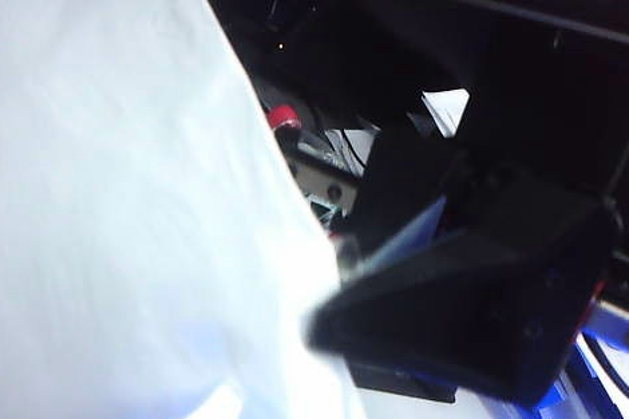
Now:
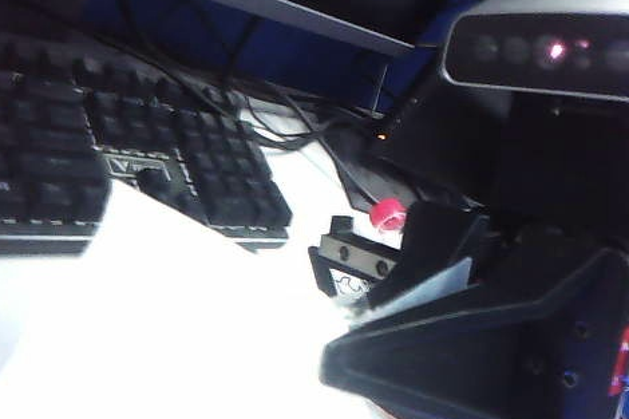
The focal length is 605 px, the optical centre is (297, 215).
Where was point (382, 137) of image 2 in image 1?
[280, 46]
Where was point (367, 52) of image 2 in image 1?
out of view
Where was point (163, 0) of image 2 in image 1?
out of view
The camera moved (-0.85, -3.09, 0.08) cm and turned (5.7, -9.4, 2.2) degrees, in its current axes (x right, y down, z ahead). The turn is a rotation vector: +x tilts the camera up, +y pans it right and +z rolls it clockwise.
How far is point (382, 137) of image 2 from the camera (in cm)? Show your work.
Match in image 1: (280, 46)
Lens distortion: small
Without the rotation = (280, 46) rotated by (-5.7, 9.4, -2.2) degrees = (374, 107)
Disparity in y = 107 - 137 = -30 px
Pixels from centre = 107 - 215 = -108 px
Depth = (focal length * move down - pixels from centre * move ahead) / disparity = (605 * (-3.09) - (-108) * 0.08) / (-30) = (-1869.45 - (-8.64)) / (-30) = -1860.81 / (-30) = 62.0 cm
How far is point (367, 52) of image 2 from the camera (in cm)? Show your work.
Match in image 1: out of view, so can't triangulate
Depth: about 63.9 cm
